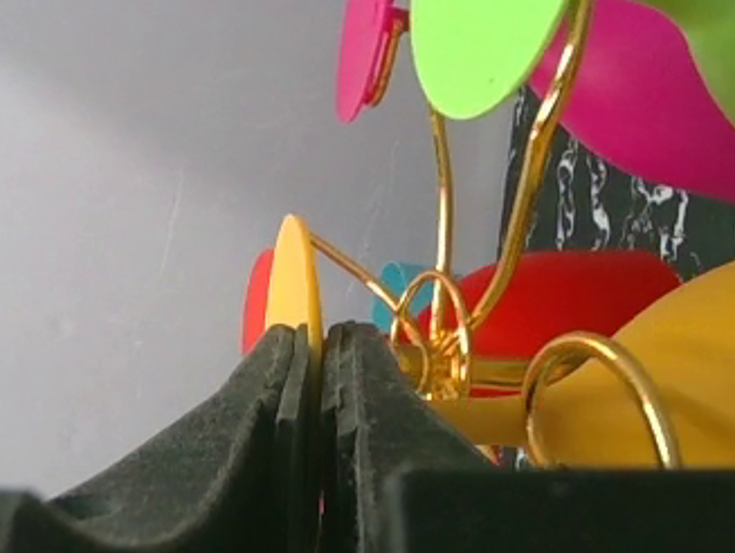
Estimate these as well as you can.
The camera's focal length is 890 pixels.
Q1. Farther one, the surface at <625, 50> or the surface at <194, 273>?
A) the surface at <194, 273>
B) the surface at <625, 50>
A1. A) the surface at <194, 273>

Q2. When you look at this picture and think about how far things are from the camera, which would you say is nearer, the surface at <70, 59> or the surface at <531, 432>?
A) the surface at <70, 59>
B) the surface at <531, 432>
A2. B) the surface at <531, 432>

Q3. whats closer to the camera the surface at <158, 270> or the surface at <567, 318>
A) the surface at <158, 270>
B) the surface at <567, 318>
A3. B) the surface at <567, 318>

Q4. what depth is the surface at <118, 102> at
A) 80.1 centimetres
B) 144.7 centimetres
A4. A) 80.1 centimetres

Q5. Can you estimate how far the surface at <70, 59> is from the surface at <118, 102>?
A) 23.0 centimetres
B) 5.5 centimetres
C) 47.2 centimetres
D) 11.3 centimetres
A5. B) 5.5 centimetres

